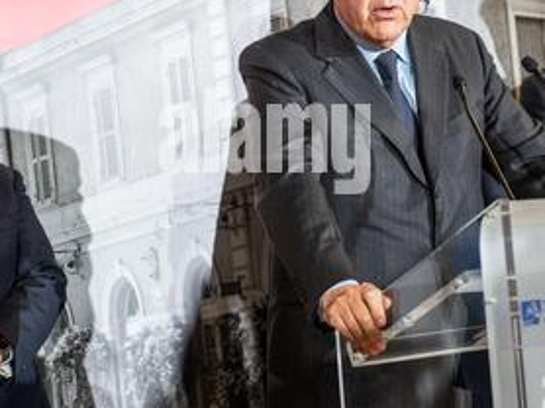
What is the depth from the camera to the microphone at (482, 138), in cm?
280.4
